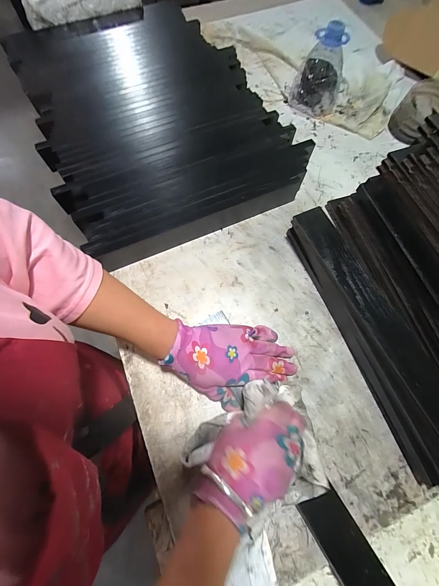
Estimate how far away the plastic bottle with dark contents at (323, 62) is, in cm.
50.8
